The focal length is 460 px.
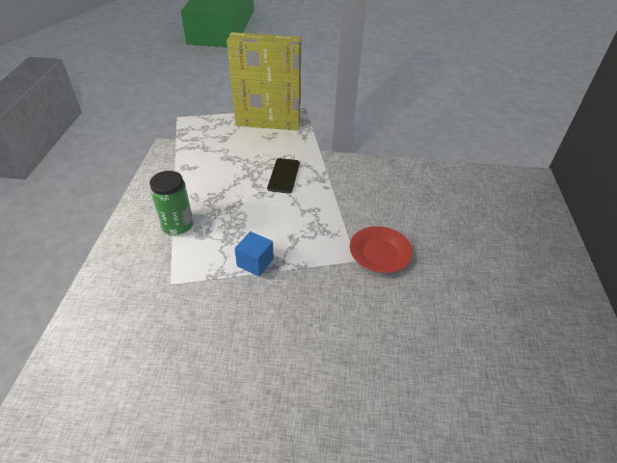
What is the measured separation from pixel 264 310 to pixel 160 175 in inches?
15.48

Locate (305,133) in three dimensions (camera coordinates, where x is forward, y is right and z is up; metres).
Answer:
(1.438, -0.011, 0.307)

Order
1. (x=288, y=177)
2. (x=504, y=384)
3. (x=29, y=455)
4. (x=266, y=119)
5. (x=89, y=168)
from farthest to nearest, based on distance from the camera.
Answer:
(x=89, y=168) > (x=266, y=119) > (x=288, y=177) > (x=504, y=384) > (x=29, y=455)

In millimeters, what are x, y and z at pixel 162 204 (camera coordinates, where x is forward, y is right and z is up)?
(1038, -331, 62)

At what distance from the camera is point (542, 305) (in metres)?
1.00

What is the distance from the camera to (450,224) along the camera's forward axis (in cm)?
116.9

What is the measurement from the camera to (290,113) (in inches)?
55.32

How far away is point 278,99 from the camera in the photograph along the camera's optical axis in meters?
1.38

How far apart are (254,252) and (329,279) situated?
0.18 metres

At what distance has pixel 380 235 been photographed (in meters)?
1.12

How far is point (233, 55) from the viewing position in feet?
4.24

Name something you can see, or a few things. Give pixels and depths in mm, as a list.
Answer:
- phone (283, 176): 1274 mm
- plate (381, 249): 1095 mm
- box (265, 80): 1336 mm
- jar (172, 203): 1038 mm

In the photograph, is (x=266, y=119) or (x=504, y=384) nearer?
(x=504, y=384)

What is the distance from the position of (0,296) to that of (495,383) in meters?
2.02

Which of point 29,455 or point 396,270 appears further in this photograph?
point 396,270

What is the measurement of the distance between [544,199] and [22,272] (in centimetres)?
212.4

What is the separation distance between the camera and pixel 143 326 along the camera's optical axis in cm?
93.7

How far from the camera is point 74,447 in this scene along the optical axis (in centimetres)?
77.0
